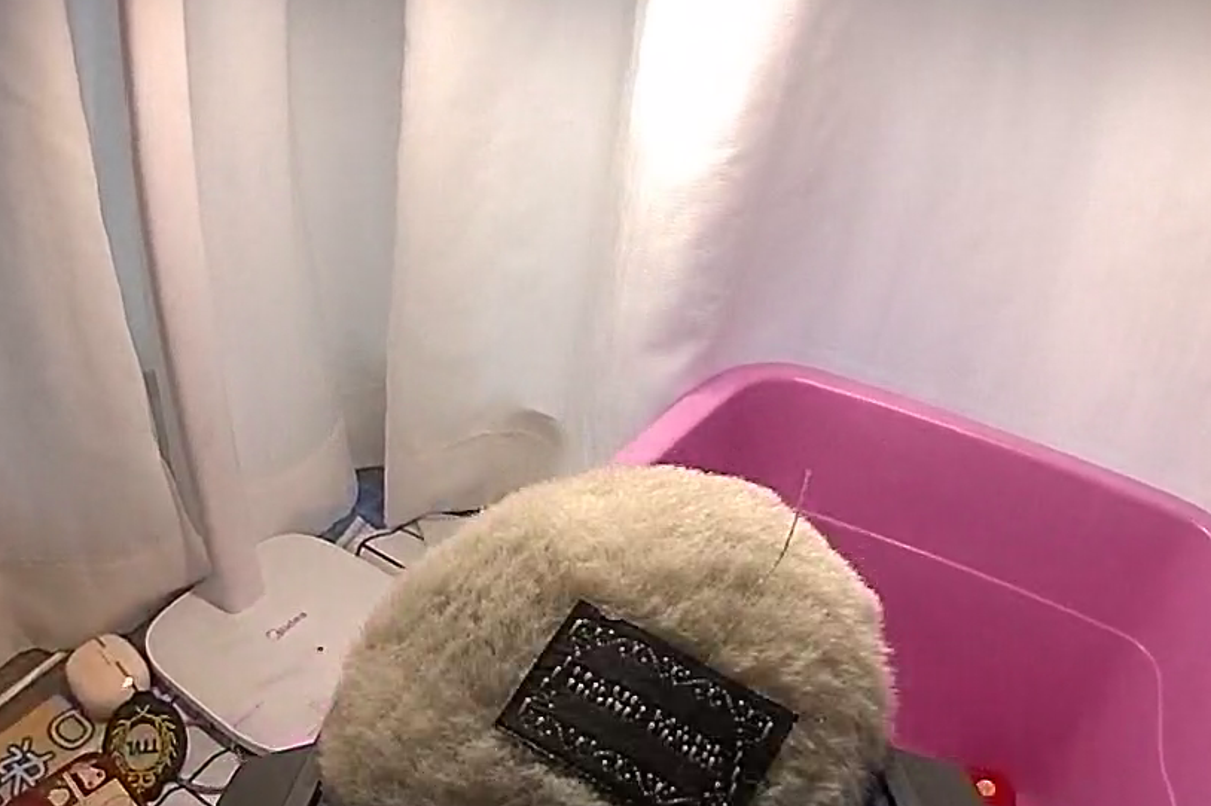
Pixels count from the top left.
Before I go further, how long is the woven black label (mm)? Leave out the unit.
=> 25
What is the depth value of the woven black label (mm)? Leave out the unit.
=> 83
